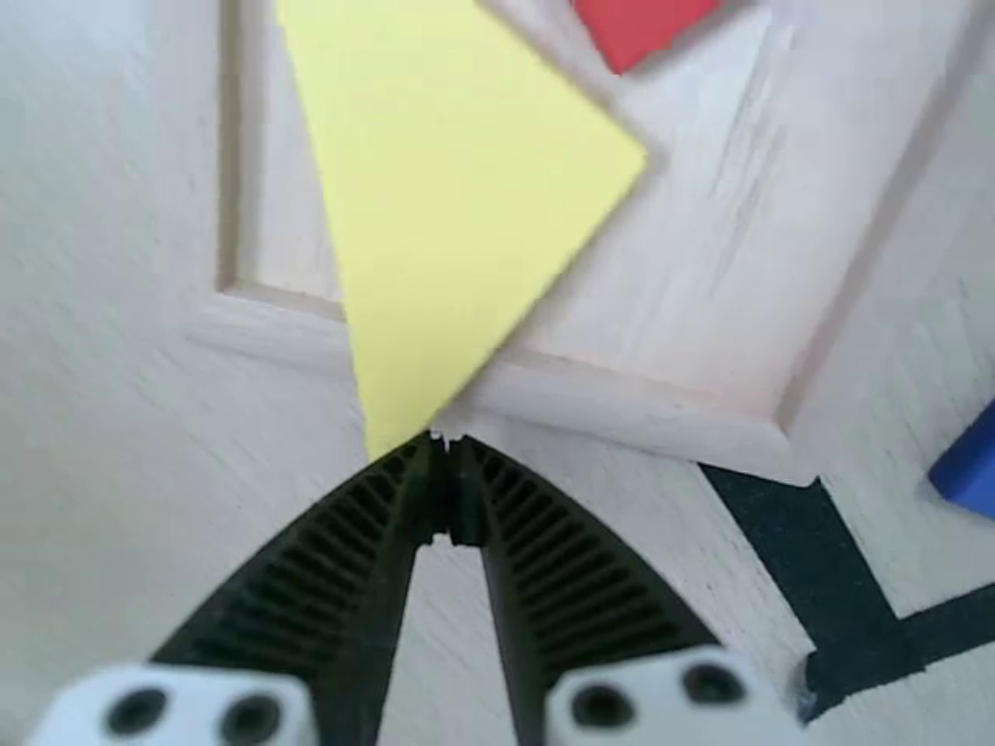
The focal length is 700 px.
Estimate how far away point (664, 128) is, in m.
0.110
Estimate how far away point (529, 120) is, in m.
0.109
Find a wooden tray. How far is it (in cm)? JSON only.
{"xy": [717, 327], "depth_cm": 12.6}
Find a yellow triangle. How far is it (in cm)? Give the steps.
Pixel: (471, 170)
Endpoints: (331, 228), (643, 164)
Size in pixels = √((643 − 331)² + (228 − 164)²) = 318 px
Real size ≈ 5.2 cm
Depth = focal length × real size ÷ size in pixels = 700 × 5.2 ÷ 318 = 11.4 cm
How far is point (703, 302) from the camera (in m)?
0.123
